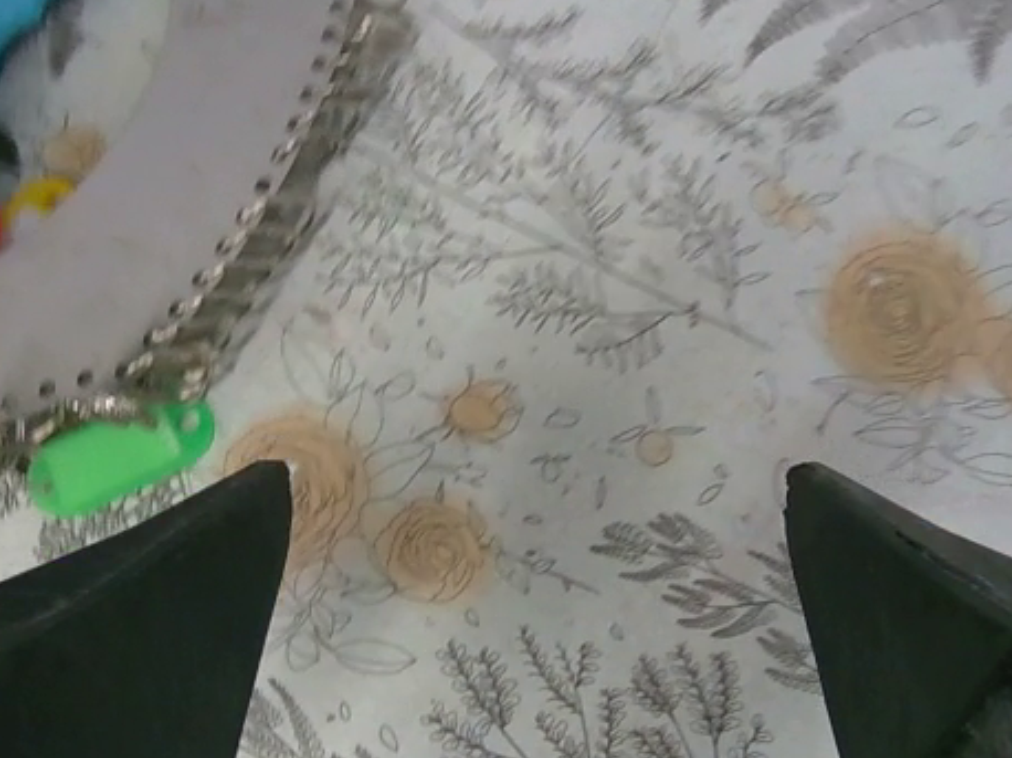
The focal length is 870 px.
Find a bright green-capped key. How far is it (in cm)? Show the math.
Pixel: (98, 462)
Opposite edges: (28, 491), (212, 421)
Apparent span = √((212 − 28)² + (491 − 421)²) = 197 px
Actual span ≈ 4.9 cm
Distance = focal length × actual span / apparent span = 870 × 4.9 / 197 = 21.6 cm
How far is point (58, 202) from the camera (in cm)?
24.3
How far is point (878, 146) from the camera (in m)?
0.241
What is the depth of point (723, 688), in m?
0.219
